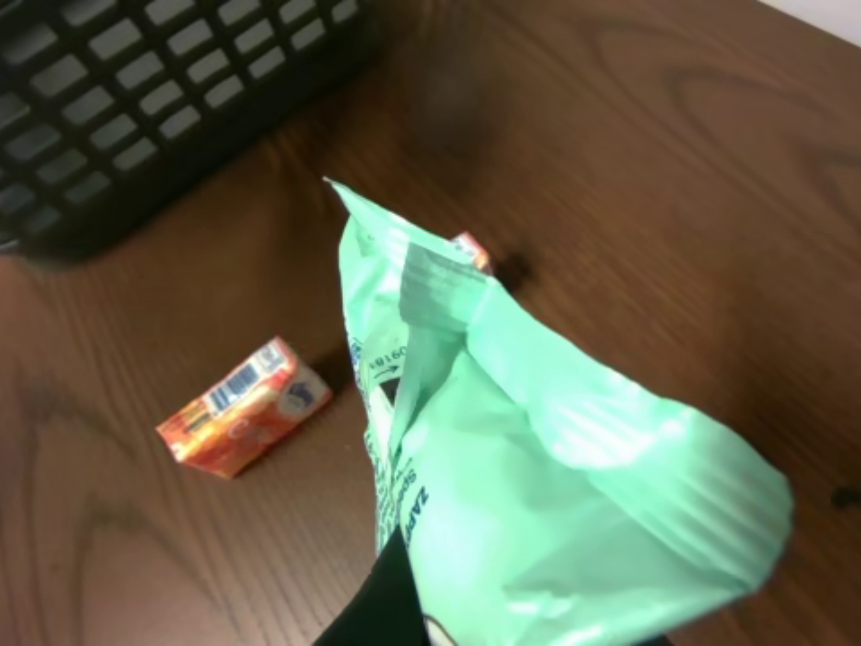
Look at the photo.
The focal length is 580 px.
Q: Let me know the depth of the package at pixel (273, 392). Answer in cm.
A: approximately 29.0 centimetres
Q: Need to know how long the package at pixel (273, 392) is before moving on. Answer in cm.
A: approximately 7.3 centimetres
